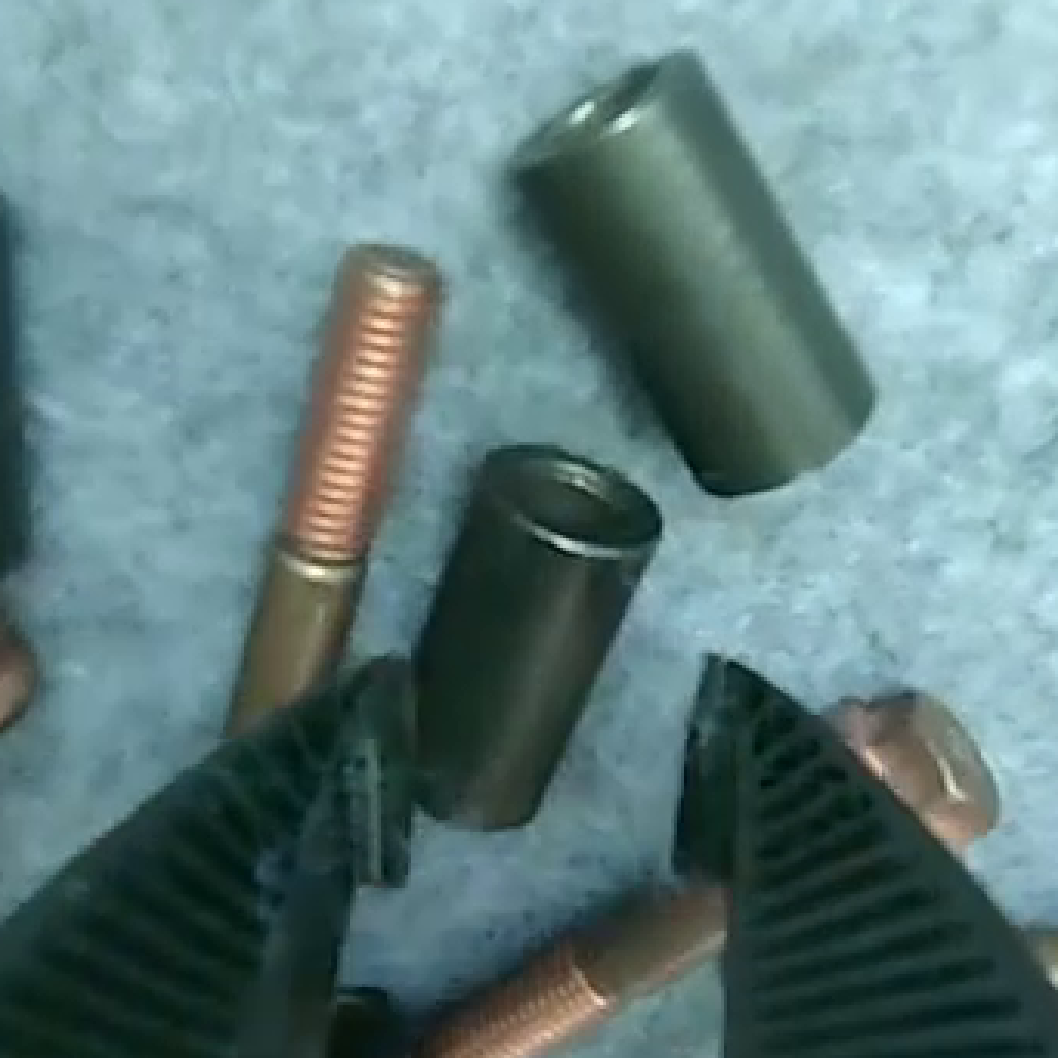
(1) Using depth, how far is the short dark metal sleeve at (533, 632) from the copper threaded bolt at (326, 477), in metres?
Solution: Straight line: 0.02 m.
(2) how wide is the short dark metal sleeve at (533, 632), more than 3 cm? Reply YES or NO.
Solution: NO
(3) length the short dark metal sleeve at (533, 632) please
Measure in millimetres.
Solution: close to 38 mm
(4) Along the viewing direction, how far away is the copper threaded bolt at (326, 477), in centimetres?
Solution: Looks like 13 cm.
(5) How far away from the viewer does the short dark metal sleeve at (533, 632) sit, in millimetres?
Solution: That's 125 mm.
